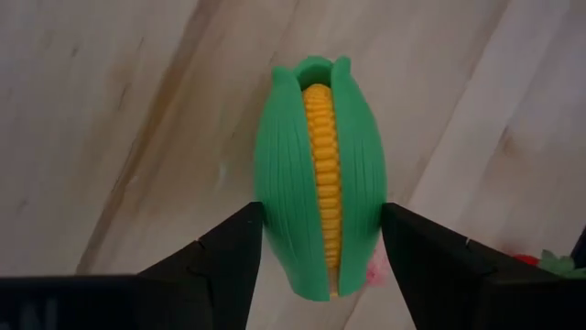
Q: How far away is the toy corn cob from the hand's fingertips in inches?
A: Approximately 0.7 inches
